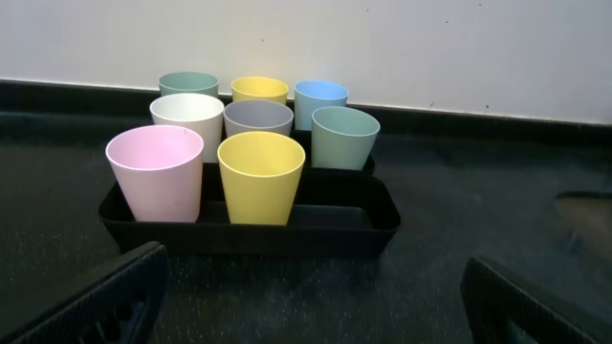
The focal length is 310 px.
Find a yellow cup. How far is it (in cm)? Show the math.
Pixel: (262, 157)
Endpoints: (261, 132), (261, 223)
Apparent size = 223 - 132 = 91 px
Actual size ≈ 8.6 cm
Depth = focal length * actual size / apparent size = 310 * 8.6 / 91 = 29.3 cm
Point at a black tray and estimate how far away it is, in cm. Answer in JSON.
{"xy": [316, 232], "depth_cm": 27.0}
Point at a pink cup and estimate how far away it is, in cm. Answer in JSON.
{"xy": [154, 153], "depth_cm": 29.5}
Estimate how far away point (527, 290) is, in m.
0.07
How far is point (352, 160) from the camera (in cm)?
34.4
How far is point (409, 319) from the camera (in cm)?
24.8
